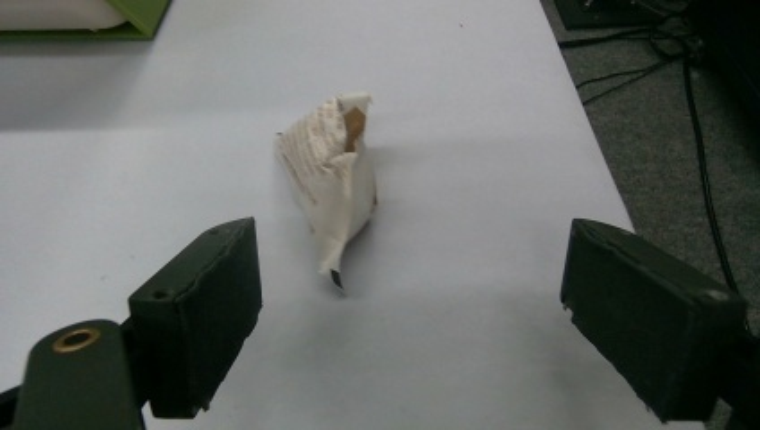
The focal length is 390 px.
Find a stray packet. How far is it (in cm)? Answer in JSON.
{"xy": [319, 147], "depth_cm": 11.0}
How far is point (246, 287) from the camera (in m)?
0.081
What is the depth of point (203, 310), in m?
0.066
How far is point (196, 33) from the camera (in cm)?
18.5
